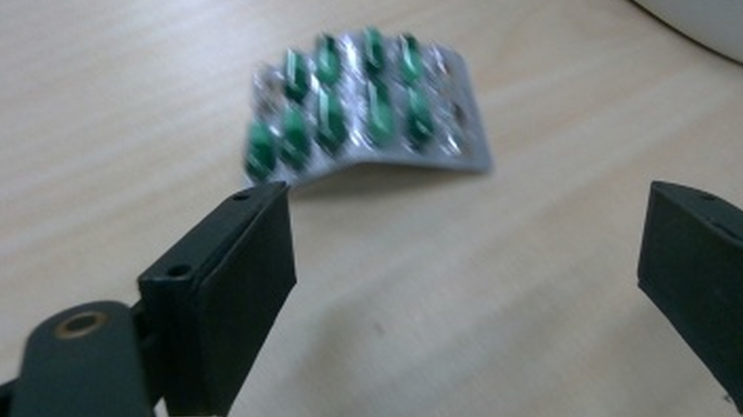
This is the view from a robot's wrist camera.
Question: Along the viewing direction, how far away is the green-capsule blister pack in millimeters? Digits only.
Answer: 142

